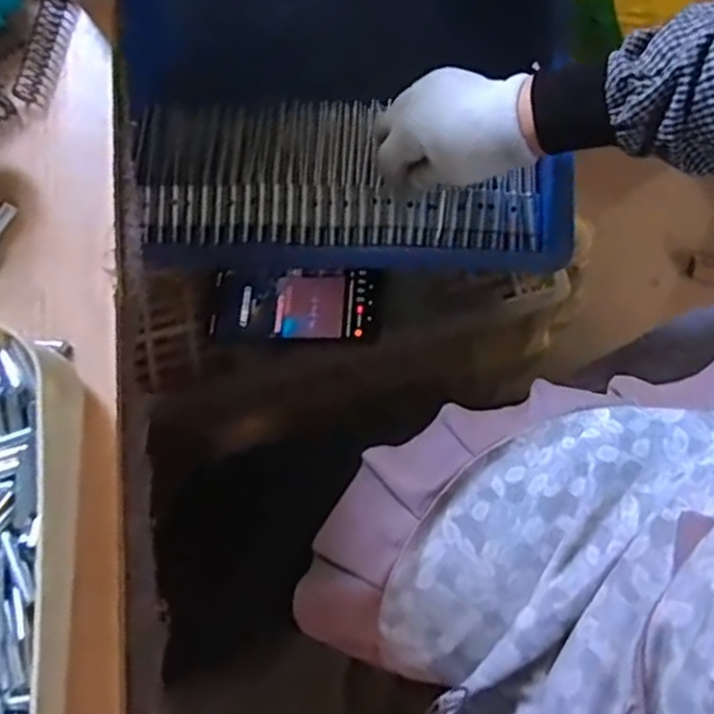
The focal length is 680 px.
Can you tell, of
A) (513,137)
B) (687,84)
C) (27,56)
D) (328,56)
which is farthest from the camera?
(328,56)

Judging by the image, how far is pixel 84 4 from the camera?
36.7 centimetres

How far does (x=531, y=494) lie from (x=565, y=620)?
0.071 meters

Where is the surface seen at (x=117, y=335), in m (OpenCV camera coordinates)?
(-0.110, -0.013, 0.340)

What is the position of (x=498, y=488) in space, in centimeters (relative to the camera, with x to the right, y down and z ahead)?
(9.3, 8.2, 44.5)

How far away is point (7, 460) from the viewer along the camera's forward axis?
283 millimetres

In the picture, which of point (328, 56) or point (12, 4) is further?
point (328, 56)

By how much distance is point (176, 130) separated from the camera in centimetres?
59.7

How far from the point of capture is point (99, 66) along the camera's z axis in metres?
0.366

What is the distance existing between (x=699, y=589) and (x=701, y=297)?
0.618m

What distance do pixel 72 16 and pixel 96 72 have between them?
1.67 inches

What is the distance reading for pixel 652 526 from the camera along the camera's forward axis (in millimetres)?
382

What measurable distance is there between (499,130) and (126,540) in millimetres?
311

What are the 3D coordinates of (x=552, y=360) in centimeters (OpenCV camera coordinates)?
(25.6, 0.3, 86.6)

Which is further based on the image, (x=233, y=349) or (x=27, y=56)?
(x=233, y=349)

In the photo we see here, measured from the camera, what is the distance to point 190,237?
1.962ft

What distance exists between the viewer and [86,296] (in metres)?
0.340

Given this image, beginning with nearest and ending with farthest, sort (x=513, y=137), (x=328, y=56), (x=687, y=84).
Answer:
1. (x=687, y=84)
2. (x=513, y=137)
3. (x=328, y=56)

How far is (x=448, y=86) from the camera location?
1.503 ft

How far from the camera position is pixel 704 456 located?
1.293ft

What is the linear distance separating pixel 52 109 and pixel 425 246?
0.992 feet

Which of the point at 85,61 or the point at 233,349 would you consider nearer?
the point at 85,61

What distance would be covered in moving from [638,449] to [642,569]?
70mm
